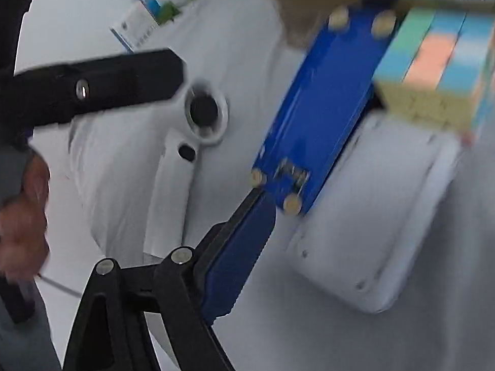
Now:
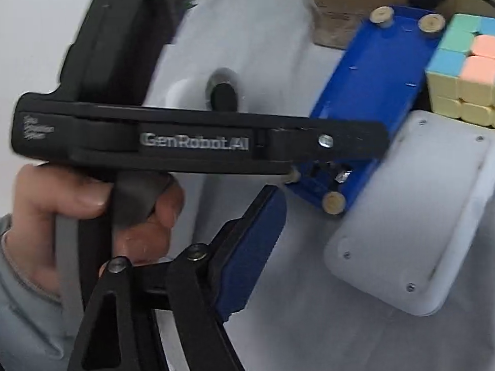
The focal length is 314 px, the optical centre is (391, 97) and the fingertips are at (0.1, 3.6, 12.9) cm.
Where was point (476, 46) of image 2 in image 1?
[425, 46]
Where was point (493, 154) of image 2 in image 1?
[444, 154]
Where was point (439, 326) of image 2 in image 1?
[393, 321]
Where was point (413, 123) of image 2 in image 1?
[367, 125]
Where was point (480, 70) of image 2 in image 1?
[425, 71]
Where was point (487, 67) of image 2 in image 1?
[433, 67]
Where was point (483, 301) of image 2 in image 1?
[435, 298]
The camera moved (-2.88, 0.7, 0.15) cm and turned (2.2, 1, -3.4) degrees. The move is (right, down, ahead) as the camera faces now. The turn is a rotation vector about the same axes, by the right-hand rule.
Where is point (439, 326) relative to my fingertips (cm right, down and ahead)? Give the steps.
Same point in image 1: (393, 321)
Lens distortion: too large to triangulate
Depth by eye ≈ 12.0 cm
Right of the camera ≈ 2.3 cm
Down from the camera ≈ 10.9 cm
From the fingertips = (right, down, depth) - fingertips = (2.3, 10.9, 12.0) - (0.1, 3.6, 12.9) = (2.2, 7.3, -0.9) cm
Is that point where the fingertips would close? no
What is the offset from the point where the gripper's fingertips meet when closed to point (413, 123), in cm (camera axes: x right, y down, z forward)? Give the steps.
Same point in image 1: (367, 125)
Lens distortion: small
With the camera's turn undone = (367, 125) rotated by (-2.2, -1, 3.4) degrees = (359, 136)
Disparity in x = 359 - 413 = -54 px
Pixels from centre = 359 - 391 = -32 px
Depth = (focal length × move right - pixels from centre × move ahead) / disparity = (314 × (-2.88) - (-32) × 0.15) / (-54) = (-904.32 - (-4.8)) / (-54) = -899.52 / (-54) = 16.7 cm
Right of the camera = (x - centre x) × depth / focal length = (413 - 391) × 16.7 / 314 = 1.2 cm
Down from the camera = (y - centre y) × depth / focal length = (123 - 97) × 16.7 / 314 = 1.4 cm
From the fingertips = (right, down, depth) - fingertips = (1.2, 1.4, 16.7) - (0.1, 3.6, 12.9) = (1.1, -2.2, 3.8) cm
Is that point where the fingertips would close? no
